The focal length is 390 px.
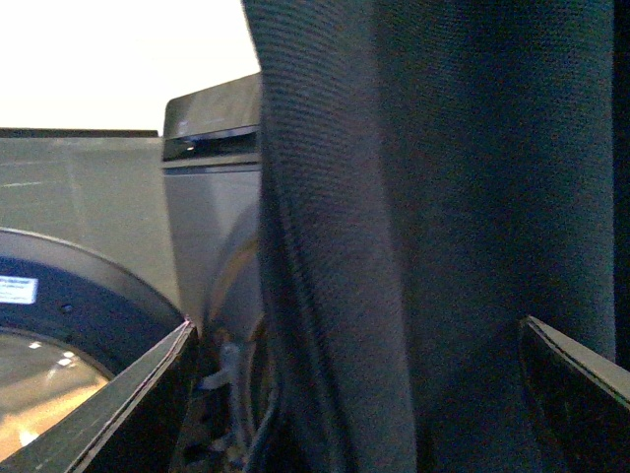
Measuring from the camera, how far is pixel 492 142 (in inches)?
3.69

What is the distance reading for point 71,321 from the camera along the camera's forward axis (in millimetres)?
416

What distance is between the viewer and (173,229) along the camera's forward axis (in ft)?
1.738

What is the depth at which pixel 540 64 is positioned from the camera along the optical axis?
83mm

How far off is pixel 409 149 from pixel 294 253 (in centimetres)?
4.0

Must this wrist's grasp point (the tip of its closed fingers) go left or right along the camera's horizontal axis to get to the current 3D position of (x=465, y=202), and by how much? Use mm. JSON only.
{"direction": "right", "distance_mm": 30}

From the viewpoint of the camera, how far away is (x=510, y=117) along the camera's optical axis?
90 millimetres

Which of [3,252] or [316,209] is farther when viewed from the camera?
[3,252]

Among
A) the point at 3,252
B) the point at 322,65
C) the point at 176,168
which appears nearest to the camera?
the point at 322,65

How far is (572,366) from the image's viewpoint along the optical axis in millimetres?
79

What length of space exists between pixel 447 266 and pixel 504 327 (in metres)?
0.022

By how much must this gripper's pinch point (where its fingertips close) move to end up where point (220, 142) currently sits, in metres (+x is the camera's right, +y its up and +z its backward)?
(-0.123, 0.142, -0.370)

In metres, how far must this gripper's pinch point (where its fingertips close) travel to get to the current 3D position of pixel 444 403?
0.036

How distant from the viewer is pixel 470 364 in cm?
10.5

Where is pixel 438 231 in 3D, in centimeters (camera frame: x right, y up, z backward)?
(3.1, 0.3, -9.9)

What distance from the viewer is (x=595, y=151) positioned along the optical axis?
0.085 meters

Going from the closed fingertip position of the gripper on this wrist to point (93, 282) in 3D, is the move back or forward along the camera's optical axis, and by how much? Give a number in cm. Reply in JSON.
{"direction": "forward", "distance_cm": 32.2}

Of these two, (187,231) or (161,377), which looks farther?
(187,231)

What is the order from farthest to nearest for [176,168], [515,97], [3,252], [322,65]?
[176,168]
[3,252]
[515,97]
[322,65]

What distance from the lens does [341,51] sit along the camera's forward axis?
0.221 ft

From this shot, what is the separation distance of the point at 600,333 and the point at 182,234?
0.491 m

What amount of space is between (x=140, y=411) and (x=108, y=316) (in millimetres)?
411

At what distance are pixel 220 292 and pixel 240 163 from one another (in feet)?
0.542

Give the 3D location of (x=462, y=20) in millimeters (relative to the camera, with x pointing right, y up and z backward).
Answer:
(32, 49, -86)

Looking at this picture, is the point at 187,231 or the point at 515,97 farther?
the point at 187,231

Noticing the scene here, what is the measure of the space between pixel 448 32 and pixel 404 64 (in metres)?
0.014

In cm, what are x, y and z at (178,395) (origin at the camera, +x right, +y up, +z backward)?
(-3.1, -3.5, -8.8)
